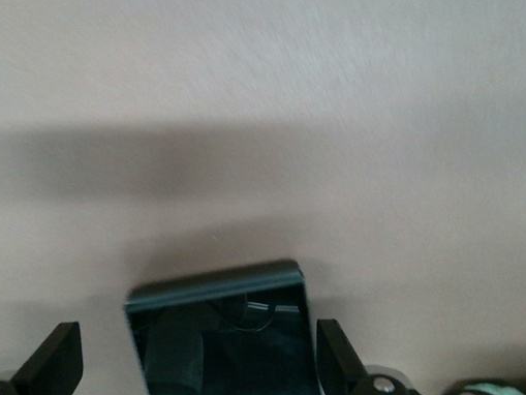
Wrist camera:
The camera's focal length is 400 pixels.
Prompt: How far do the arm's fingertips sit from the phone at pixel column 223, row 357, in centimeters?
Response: Around 1.6 cm to the phone at pixel column 223, row 357.

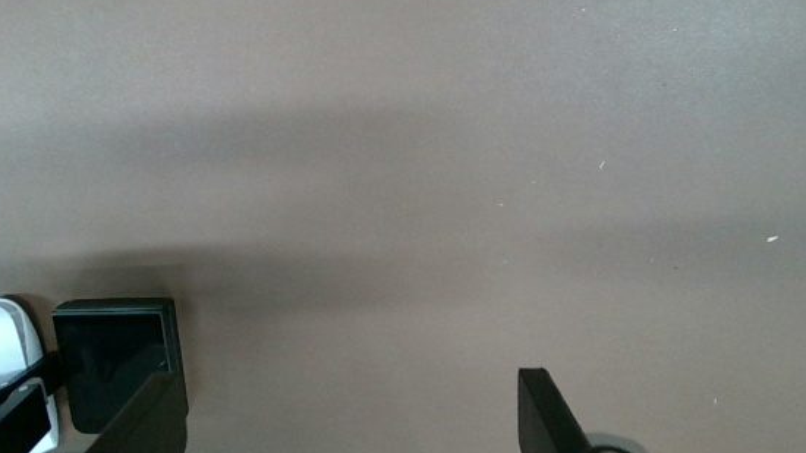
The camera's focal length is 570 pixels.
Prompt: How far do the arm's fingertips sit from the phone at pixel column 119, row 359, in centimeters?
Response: Around 23.8 cm to the phone at pixel column 119, row 359.

